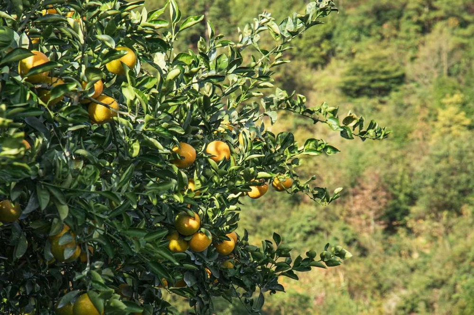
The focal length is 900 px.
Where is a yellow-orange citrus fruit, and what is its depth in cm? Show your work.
Position in the image: (62, 247)
Edges: (58, 261), (66, 225)
Size in pixels = √((66 − 58)² + (261 − 225)²) = 37 px
Real size ≈ 7.8 cm
Distance = focal length × real size / size in pixels = 900 × 7.8 / 37 = 189.7 cm
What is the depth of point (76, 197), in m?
1.808
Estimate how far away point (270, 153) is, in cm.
236.6
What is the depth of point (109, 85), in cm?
205.5
